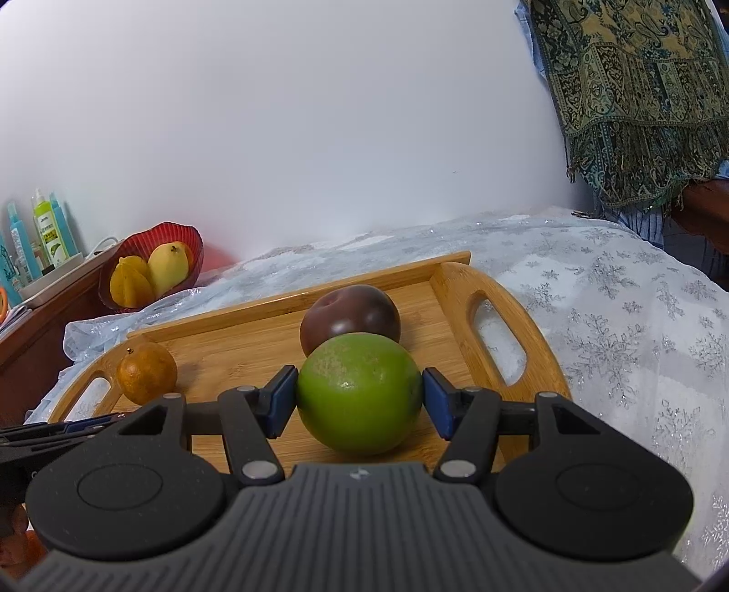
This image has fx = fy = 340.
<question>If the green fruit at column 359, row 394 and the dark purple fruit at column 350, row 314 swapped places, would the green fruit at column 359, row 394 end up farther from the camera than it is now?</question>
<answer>yes</answer>
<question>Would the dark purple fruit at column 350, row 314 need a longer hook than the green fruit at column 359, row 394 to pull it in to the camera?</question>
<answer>yes</answer>
